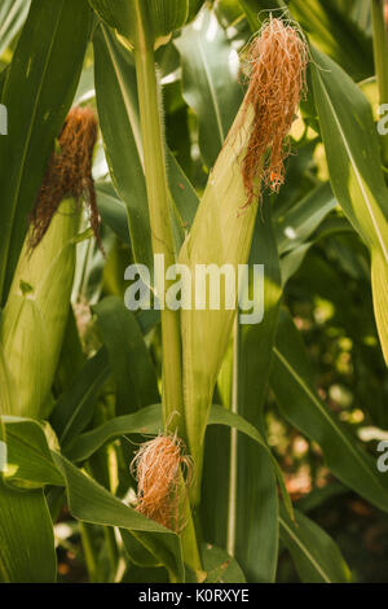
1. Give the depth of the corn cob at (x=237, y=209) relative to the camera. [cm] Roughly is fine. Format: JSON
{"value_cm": 58}
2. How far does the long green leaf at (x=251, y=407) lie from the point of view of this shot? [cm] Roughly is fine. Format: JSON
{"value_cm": 71}
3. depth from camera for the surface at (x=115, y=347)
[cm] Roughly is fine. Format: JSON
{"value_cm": 70}
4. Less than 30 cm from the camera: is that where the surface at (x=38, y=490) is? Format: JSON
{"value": false}
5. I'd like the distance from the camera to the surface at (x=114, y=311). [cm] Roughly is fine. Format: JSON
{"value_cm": 71}
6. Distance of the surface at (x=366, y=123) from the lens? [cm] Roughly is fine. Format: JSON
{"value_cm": 64}
